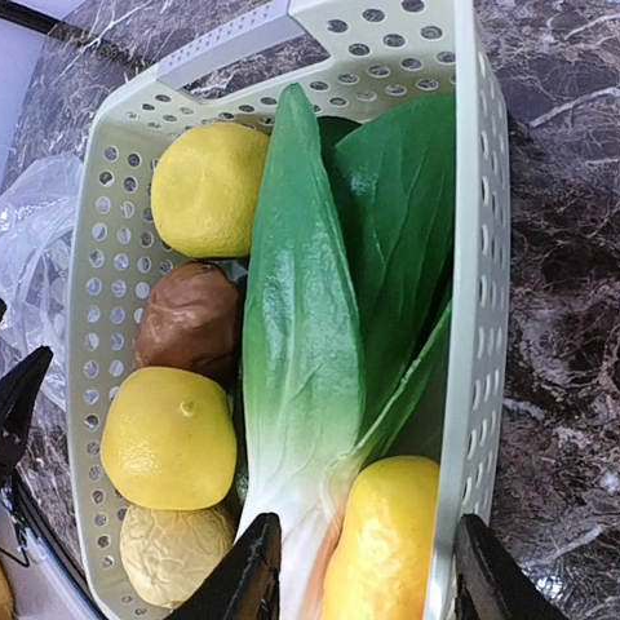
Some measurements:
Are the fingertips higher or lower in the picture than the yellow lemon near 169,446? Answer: The fingertips are lower in the picture.
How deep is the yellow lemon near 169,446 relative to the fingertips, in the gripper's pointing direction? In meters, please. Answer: 0.065 m in the pointing direction.
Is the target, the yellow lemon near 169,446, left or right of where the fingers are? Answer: Left for the yellow lemon near 169,446.
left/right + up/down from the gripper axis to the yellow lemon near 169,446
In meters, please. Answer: The gripper should go 0.084 m to the left and 0.037 m down.
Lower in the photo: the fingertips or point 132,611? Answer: Point 132,611 is lower in the photo.
